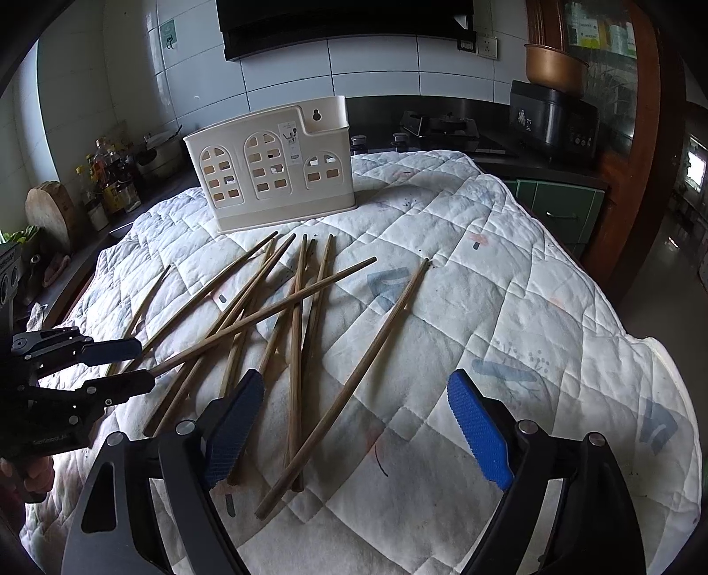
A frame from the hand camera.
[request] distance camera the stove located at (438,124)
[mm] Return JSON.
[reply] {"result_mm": 660}
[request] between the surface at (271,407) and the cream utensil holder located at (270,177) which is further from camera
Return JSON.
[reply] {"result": "cream utensil holder located at (270,177)"}
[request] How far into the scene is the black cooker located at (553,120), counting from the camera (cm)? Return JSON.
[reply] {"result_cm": 48.7}
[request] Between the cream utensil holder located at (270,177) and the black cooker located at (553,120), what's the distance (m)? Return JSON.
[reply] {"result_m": 0.797}
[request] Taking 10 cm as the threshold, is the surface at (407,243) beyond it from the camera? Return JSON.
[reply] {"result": true}
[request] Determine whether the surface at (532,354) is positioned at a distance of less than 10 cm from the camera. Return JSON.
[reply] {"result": false}
